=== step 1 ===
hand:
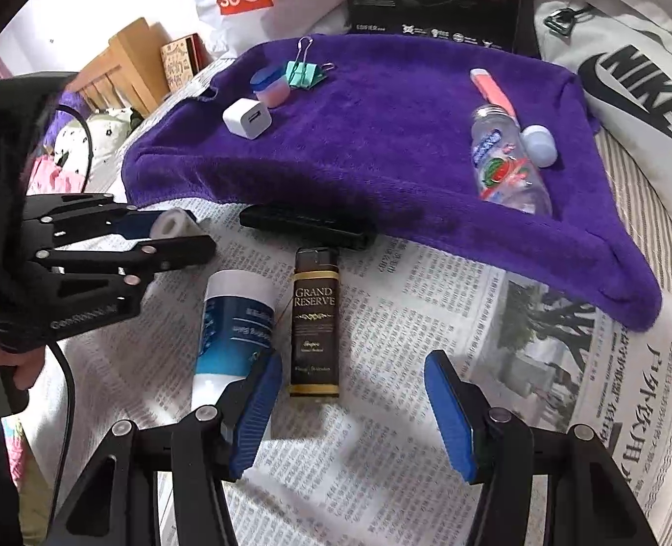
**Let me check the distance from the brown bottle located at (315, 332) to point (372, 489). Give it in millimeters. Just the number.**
78

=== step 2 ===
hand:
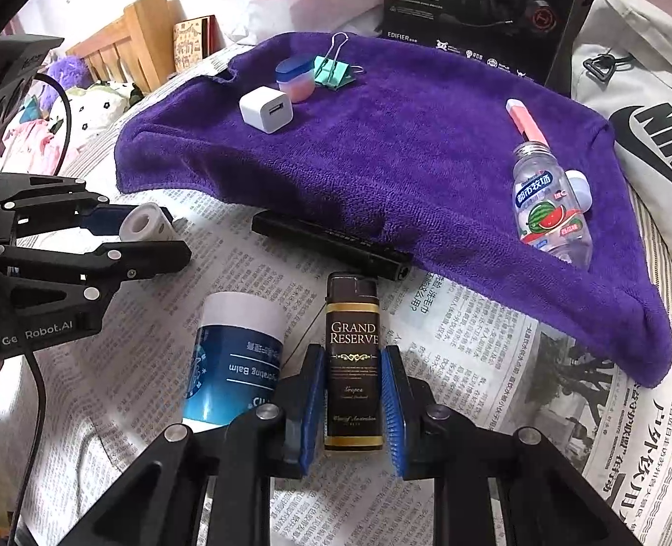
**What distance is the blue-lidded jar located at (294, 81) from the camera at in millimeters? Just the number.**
201

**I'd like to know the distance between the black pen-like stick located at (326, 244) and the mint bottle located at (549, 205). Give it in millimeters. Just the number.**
114

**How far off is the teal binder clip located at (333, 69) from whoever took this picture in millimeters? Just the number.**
220

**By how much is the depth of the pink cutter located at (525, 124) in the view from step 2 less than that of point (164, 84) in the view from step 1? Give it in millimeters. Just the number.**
466

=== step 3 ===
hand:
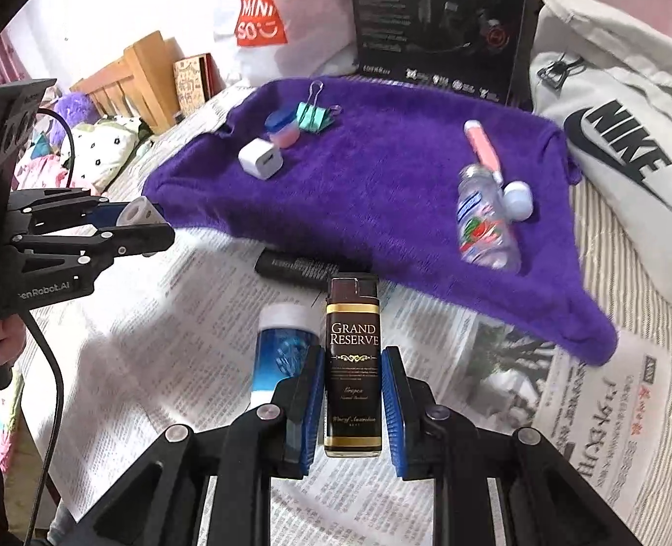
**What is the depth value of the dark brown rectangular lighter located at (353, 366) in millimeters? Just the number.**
114

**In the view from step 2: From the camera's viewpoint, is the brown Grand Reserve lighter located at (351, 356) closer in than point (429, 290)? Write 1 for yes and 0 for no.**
1

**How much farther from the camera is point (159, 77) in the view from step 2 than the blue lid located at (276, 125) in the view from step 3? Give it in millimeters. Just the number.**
344

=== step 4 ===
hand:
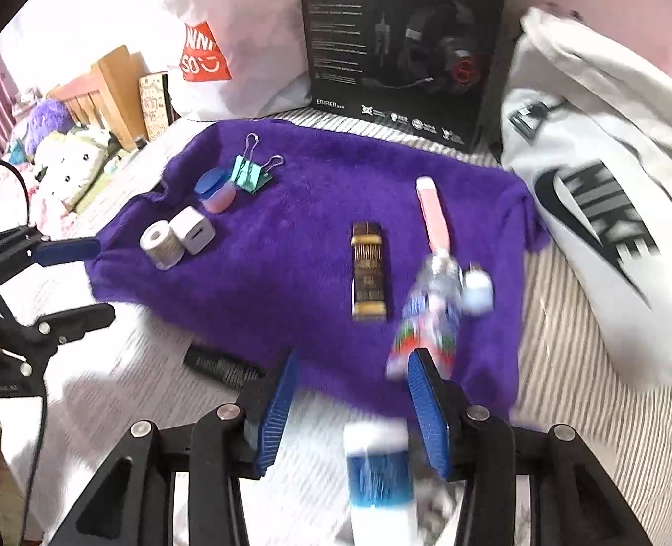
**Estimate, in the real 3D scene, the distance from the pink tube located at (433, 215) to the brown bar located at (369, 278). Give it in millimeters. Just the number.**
79

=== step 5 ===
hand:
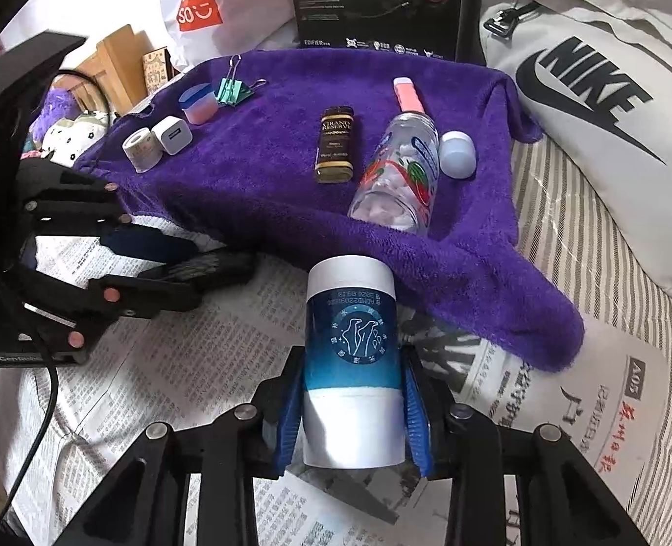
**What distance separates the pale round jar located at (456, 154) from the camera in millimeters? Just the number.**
153

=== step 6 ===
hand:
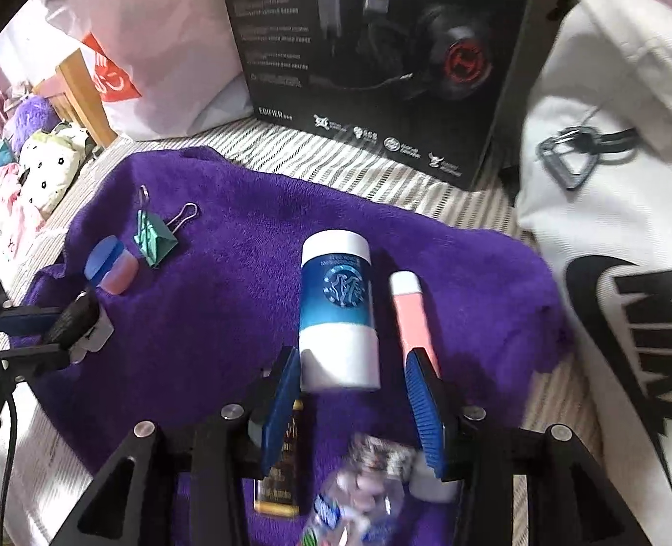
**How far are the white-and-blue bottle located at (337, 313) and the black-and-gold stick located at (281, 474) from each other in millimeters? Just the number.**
83

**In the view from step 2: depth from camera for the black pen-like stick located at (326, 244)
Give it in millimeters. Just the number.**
137

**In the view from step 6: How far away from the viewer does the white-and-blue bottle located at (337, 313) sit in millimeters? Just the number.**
128

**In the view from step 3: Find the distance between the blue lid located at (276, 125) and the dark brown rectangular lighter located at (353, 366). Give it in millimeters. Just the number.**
237

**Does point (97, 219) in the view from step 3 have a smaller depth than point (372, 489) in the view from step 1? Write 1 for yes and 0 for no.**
0

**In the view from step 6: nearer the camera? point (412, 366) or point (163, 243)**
point (412, 366)

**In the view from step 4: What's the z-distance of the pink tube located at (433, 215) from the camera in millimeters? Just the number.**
232

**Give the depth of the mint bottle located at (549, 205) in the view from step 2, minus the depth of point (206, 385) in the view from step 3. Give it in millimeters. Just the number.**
-54

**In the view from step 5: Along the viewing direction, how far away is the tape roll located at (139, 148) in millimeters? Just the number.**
202

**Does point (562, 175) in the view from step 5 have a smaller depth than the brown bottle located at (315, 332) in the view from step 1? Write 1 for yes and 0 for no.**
0

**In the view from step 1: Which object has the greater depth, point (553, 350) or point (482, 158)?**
point (482, 158)

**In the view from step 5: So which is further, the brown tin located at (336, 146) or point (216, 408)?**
brown tin located at (336, 146)

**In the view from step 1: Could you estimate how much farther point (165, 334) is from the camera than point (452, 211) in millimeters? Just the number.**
37

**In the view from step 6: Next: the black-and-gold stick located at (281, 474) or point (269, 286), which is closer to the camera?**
black-and-gold stick located at (281, 474)

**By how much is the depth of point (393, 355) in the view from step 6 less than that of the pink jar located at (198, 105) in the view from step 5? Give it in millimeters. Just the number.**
78

